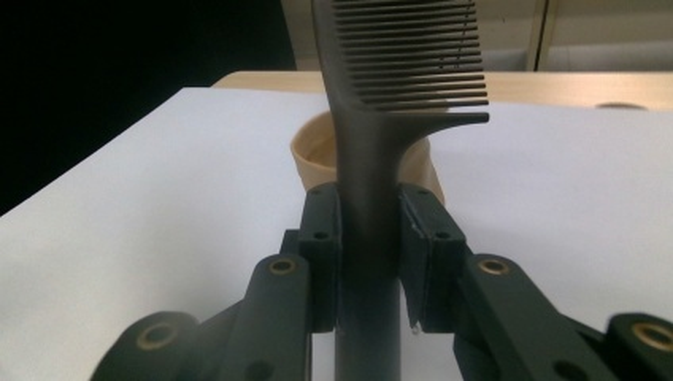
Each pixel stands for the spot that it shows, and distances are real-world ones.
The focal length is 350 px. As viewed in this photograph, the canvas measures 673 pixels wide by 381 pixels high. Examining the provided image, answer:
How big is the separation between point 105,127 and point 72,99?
107 millimetres

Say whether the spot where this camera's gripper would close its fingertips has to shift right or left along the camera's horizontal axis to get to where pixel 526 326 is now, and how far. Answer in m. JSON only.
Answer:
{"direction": "right", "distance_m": 0.021}

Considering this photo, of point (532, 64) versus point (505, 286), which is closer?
point (505, 286)

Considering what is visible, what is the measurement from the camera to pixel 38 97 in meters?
0.849

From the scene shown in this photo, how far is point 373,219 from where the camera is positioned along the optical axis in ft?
0.283

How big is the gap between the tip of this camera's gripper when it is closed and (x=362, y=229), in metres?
0.026

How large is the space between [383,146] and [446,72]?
0.024 meters

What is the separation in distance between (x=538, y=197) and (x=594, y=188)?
3.5 centimetres

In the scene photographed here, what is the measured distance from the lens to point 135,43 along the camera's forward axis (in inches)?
40.28

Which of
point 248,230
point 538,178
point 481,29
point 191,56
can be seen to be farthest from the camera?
point 481,29

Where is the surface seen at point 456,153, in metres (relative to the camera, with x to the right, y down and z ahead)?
(0.098, -0.030, 0.280)

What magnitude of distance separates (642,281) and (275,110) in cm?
35.3

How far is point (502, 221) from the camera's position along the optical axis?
0.220 metres

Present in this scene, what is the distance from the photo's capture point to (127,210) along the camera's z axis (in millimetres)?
328

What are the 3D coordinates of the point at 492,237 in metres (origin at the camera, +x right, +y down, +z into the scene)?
(0.097, 0.029, 0.214)

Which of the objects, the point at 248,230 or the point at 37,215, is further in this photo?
the point at 37,215

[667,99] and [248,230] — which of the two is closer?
[248,230]

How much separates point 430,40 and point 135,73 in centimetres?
118.5

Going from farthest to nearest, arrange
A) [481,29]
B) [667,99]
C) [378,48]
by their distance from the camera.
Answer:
1. [481,29]
2. [667,99]
3. [378,48]

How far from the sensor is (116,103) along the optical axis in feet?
3.298

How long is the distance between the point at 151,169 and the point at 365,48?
357mm

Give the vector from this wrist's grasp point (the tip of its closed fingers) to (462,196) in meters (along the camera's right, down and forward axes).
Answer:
(0.081, -0.002, 0.132)

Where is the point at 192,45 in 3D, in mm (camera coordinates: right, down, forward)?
(-484, -490, 1162)

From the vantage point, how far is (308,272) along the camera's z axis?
6.8 cm

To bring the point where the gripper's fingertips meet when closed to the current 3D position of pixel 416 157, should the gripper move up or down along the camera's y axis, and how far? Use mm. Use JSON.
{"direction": "up", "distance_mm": 22}

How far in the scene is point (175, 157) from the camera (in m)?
0.380

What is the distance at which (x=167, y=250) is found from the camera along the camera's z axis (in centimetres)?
27.3
